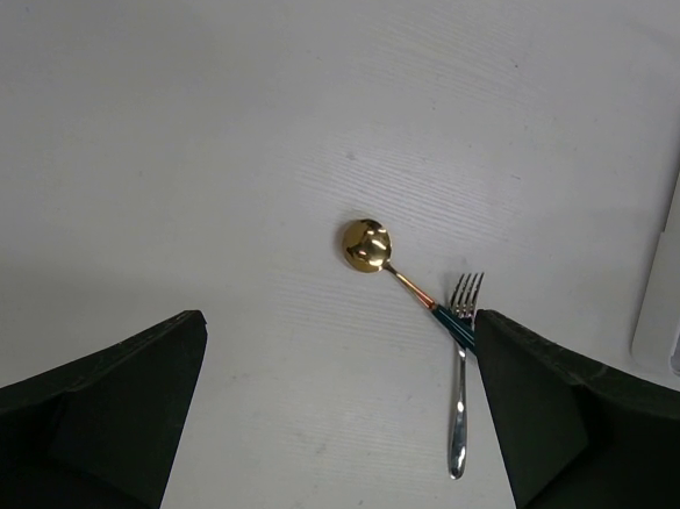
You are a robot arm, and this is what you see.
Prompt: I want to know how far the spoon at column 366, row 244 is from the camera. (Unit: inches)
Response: about 13.8 in

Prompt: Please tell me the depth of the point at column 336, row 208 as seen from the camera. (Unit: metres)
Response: about 0.359 m

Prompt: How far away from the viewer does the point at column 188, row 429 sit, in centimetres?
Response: about 34.5 cm

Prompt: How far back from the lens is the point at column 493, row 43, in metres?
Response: about 0.382 m

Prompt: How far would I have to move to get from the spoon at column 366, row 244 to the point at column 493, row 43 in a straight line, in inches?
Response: about 8.0 in

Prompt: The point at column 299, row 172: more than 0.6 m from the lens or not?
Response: no

